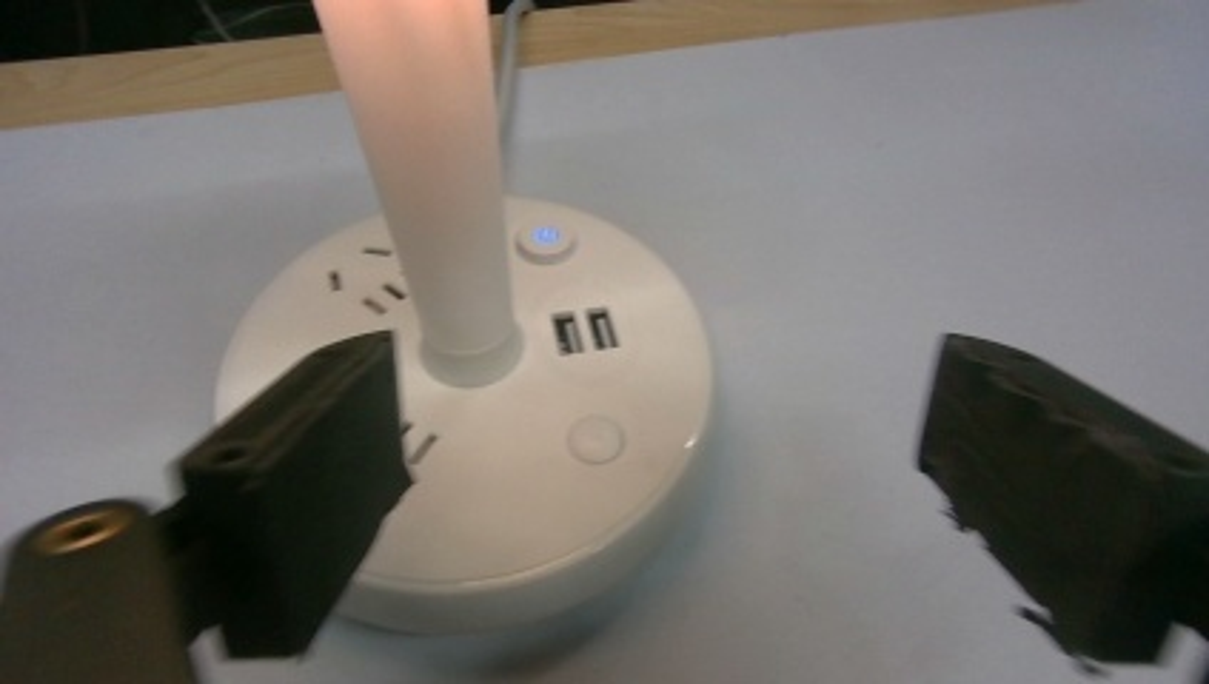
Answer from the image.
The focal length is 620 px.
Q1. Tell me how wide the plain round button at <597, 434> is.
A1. about 12 millimeters

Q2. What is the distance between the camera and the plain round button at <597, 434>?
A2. about 135 millimeters

